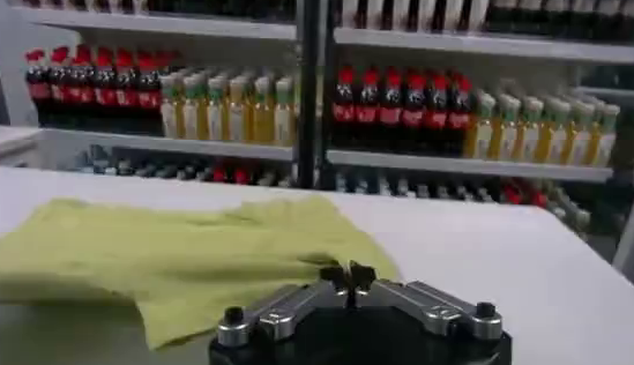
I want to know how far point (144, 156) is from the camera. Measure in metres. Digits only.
1.466
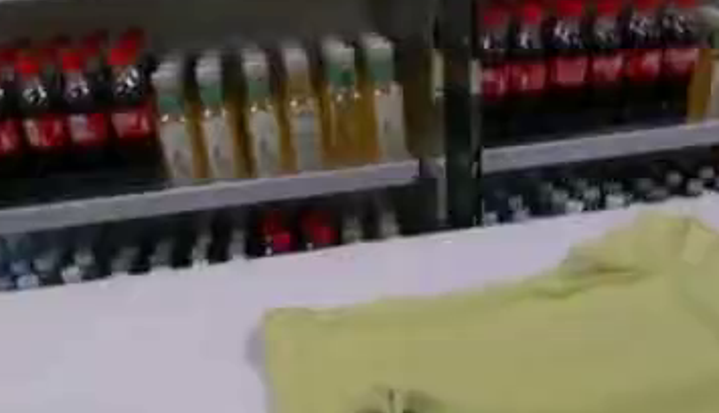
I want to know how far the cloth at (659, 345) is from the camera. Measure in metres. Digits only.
0.458
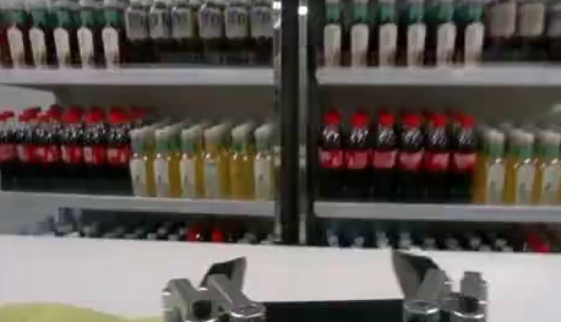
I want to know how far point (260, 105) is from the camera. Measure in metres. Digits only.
1.398
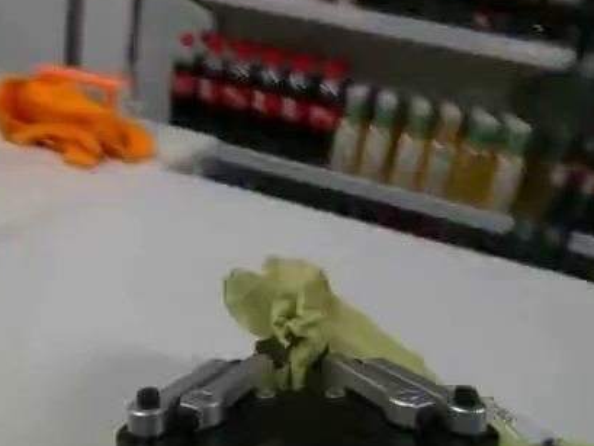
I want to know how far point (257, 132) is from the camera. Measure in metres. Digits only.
1.163
